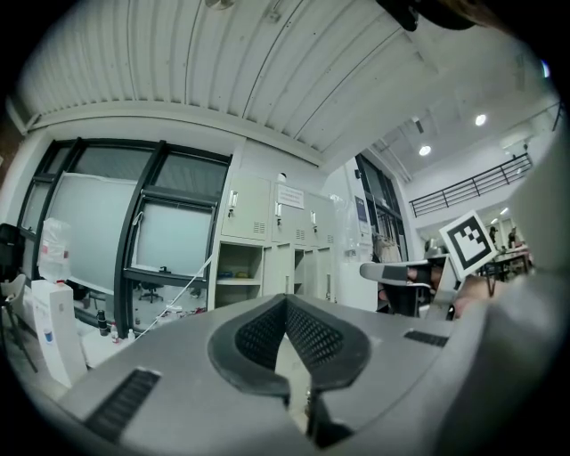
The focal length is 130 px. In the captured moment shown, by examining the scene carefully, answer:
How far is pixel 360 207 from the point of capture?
2.23m

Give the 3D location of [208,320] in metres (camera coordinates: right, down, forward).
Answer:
(-0.043, 0.053, 0.063)

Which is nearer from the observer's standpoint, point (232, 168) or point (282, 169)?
point (232, 168)

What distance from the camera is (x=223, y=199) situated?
726 millimetres

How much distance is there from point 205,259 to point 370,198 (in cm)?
379.6

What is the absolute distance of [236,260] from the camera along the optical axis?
1047 millimetres

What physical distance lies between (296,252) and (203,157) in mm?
1678

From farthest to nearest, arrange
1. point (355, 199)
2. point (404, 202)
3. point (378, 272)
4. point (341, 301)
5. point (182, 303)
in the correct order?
point (404, 202)
point (355, 199)
point (182, 303)
point (341, 301)
point (378, 272)

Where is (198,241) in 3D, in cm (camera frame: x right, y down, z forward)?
(-87.8, 13.9, 126.0)

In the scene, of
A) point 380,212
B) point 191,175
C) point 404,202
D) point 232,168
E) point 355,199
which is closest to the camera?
point 232,168

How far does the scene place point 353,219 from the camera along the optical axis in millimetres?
1362

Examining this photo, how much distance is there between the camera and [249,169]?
4.545 feet

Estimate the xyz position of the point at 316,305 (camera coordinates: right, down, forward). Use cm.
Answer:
(2.4, 5.5, 8.8)

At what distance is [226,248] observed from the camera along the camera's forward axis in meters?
1.03

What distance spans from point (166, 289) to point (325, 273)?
5.046 ft

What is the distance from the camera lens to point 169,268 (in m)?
1.07

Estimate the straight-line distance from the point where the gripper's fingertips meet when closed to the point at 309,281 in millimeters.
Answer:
802

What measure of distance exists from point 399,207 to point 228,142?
19.938 feet

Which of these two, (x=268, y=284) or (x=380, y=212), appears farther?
(x=380, y=212)

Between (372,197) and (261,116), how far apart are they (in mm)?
3299

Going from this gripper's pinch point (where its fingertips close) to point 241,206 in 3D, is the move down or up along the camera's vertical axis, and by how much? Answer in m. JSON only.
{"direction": "up", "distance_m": 0.184}

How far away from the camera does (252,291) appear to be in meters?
0.91

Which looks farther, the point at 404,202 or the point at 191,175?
the point at 404,202

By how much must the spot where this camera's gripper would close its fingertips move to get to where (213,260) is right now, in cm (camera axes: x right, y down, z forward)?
(-36.0, 10.9, 51.8)

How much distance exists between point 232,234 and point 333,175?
1.99 meters

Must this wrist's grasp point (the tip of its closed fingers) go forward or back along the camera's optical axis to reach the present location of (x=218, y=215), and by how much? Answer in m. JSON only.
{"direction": "forward", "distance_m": 0.583}

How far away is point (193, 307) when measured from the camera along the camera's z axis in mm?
1273
